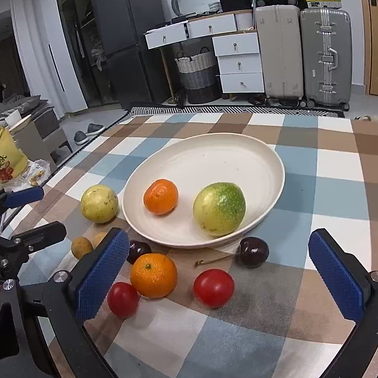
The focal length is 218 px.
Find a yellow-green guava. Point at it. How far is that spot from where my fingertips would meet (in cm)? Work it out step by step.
Where the fingertips would meet: pixel (221, 230), depth ~ 12.9 cm
Yellow-green guava: pixel (219, 209), depth ~ 18.8 cm
Ahead = object depth - fingertip depth = 18.8 - 12.9 = 5.9 cm
Right of the fingertips ~ -0.1 cm
Down from the fingertips ~ -0.3 cm
Distance = sqrt(ahead**2 + right**2 + down**2) = sqrt(5.9**2 + (-0.1)**2 + (-0.3)**2) = 5.9 cm
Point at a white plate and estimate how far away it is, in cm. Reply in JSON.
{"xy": [265, 152], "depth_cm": 28.3}
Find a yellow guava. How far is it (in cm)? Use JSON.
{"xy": [99, 204], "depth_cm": 22.9}
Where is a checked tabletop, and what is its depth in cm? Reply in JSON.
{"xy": [368, 173], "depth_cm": 24.1}
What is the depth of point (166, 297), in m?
0.17
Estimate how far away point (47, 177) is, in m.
0.57
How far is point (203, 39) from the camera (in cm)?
186.5
